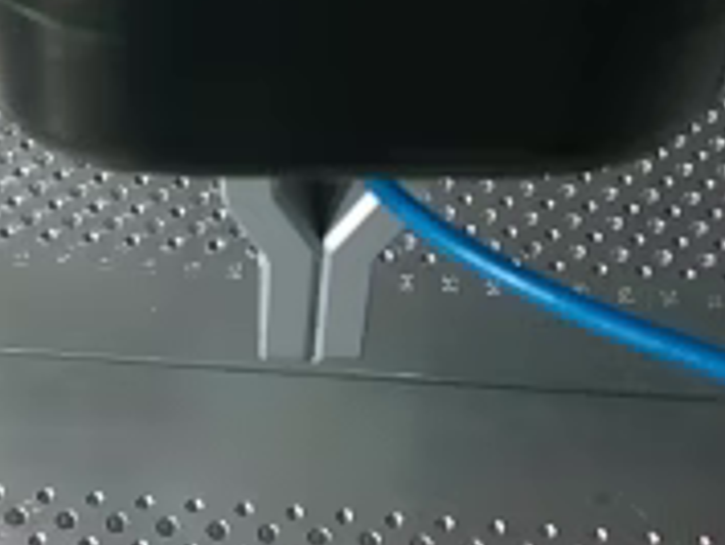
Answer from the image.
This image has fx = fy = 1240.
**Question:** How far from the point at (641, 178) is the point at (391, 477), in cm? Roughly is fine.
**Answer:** 22 centimeters

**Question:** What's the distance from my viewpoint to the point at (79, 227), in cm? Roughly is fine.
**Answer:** 58 centimeters

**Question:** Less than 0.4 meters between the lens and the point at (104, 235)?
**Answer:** no

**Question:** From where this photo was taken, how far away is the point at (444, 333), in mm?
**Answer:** 565 millimeters

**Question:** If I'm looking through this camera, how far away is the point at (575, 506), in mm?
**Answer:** 515 millimeters

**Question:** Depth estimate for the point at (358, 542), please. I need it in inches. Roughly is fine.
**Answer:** 19 inches

